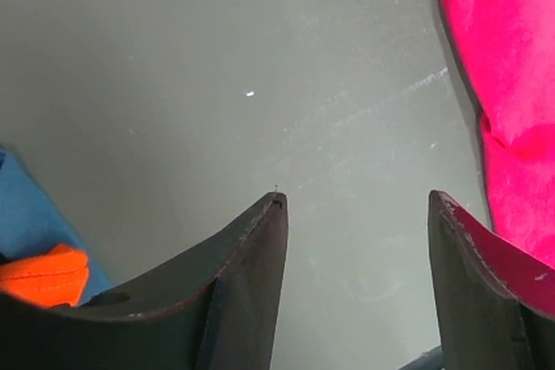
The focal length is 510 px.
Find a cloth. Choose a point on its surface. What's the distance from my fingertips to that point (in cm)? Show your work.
Where the fingertips would meet: pixel (355, 205), depth ≈ 14.9 cm
Cloth: pixel (17, 223), depth ≈ 25.3 cm
Forward = object depth - fingertip depth = 25.3 - 14.9 = 10.4 cm
Right of the fingertips ≈ -17.0 cm
Down from the fingertips ≈ 2.3 cm
Total distance = √(forward² + right² + down²) = √(10.4² + (-17.0)² + 2.3²) = 20.1 cm
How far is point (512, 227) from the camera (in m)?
0.35
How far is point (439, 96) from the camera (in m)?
0.32
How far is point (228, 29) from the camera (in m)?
0.28
